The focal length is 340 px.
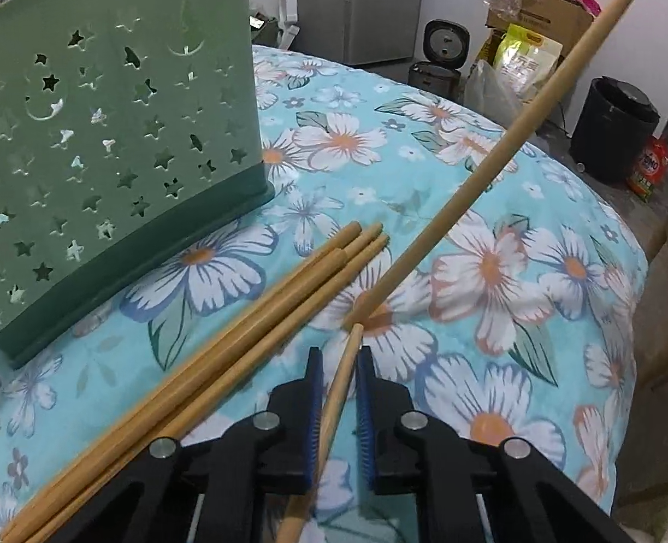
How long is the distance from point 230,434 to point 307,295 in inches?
2.77

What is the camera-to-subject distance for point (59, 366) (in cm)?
10.5

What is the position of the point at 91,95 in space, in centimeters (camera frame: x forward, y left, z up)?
(8.5, 8.8, 6.4)

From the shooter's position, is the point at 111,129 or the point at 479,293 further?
the point at 479,293

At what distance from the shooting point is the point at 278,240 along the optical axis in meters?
0.16

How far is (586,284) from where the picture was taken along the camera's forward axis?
0.491 feet

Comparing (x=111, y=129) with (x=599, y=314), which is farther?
(x=599, y=314)

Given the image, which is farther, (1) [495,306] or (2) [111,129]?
(1) [495,306]

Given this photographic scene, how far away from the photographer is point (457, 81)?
4.648 ft

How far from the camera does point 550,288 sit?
0.14m

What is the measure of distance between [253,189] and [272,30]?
190.8 centimetres

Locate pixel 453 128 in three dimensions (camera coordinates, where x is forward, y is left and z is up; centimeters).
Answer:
(23.6, -9.3, 11.3)

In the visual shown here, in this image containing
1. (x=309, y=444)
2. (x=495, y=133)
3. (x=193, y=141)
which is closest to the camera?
(x=309, y=444)

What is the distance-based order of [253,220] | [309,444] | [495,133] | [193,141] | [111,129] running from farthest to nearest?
[495,133] → [253,220] → [193,141] → [111,129] → [309,444]

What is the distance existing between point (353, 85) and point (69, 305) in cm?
28.1

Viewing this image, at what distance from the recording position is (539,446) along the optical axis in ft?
0.32

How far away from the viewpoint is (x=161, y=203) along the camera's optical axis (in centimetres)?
13.7

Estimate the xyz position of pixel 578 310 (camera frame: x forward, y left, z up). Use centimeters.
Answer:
(13.8, -12.6, -2.0)

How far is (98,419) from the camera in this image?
9.5 centimetres

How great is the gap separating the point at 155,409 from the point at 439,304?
118 mm

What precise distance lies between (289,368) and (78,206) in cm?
10.8

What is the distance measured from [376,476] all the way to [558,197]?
0.22 metres

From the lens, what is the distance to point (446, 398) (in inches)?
4.35
